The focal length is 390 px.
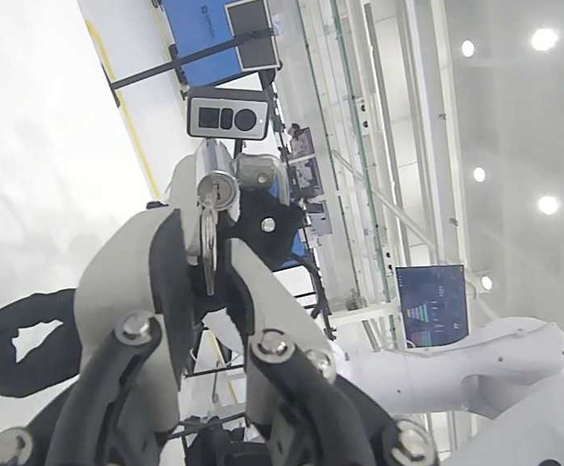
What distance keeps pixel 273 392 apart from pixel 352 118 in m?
5.965

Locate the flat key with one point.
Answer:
[207,241]

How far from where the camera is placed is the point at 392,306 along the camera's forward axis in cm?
584.0

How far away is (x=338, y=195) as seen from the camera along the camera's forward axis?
20.178ft

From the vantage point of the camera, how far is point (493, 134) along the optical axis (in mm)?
5013

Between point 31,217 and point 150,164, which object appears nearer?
point 31,217

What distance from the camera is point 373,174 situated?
6.077m

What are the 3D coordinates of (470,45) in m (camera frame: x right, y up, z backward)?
(2.152, 2.168, -4.847)

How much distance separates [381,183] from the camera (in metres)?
6.080

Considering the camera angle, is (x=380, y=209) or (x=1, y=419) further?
(x=380, y=209)

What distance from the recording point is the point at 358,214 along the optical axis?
20.406 feet

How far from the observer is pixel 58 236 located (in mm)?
379

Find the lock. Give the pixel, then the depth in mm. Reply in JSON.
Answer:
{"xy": [220, 191], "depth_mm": 146}

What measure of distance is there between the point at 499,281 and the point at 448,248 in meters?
0.739

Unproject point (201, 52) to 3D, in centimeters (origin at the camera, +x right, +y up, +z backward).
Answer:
(-49.1, 112.1, -236.5)

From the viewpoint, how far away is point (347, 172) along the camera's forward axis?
611.0 cm

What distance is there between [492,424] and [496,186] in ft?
17.660

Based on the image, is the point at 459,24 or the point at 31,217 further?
the point at 459,24

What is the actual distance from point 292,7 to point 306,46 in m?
0.516
